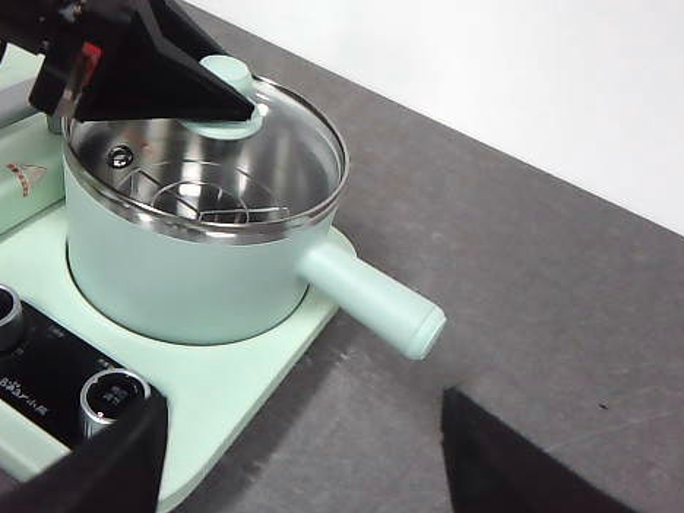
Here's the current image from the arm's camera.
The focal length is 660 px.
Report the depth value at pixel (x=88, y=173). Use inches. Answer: Depth: 12.4 in.
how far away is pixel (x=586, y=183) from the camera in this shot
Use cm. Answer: 72.3 cm or so.
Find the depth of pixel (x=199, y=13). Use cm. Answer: Estimated at 80.0 cm.
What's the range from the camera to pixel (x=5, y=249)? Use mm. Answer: Roughly 380 mm.
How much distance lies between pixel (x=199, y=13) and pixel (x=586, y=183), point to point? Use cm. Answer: roughly 49.3 cm
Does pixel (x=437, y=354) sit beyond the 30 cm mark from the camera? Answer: yep
